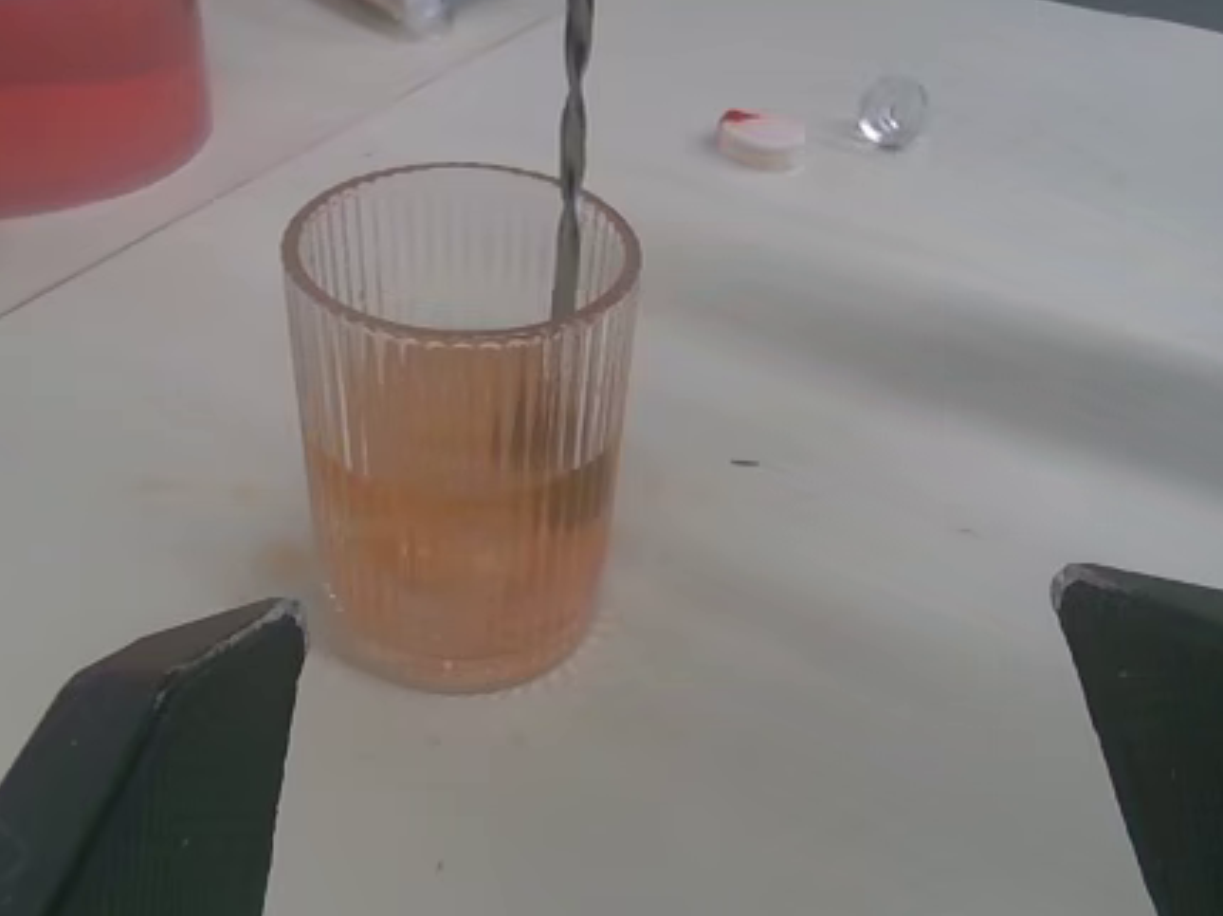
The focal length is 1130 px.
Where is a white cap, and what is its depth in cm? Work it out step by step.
Position in the image: (760, 140)
Endpoints: (716, 133), (803, 148)
Size in the image = √((803 - 716)² + (148 - 133)²) = 88 px
Physical size ≈ 3.6 cm
Distance from the camera = focal length × physical size / size in the image = 1130 × 3.6 / 88 = 46.2 cm
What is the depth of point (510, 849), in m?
0.218
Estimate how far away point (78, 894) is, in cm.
6.1
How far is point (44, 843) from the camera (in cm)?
6.2
